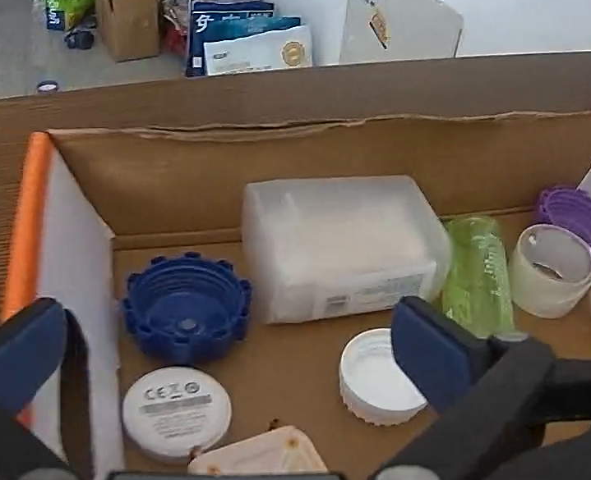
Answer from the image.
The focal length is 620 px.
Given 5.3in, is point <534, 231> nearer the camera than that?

nope

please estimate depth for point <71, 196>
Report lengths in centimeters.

24cm

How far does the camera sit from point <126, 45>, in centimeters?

196cm

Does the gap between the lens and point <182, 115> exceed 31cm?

yep

